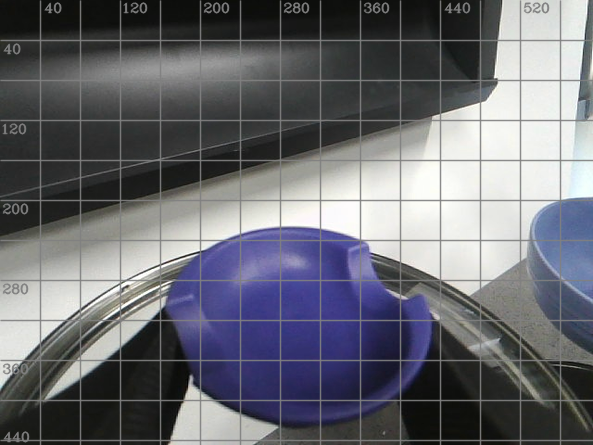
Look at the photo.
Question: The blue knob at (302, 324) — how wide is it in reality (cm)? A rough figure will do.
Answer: 6 cm.

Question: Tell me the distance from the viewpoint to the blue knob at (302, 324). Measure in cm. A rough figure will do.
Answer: 11 cm.

